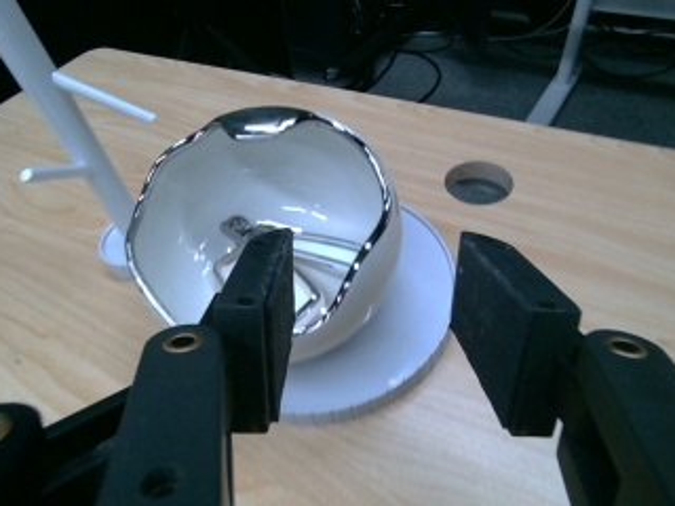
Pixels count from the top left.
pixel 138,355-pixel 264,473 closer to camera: pixel 264,473
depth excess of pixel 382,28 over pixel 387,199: 1434 millimetres
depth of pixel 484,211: 325 millimetres
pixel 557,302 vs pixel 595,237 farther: pixel 595,237
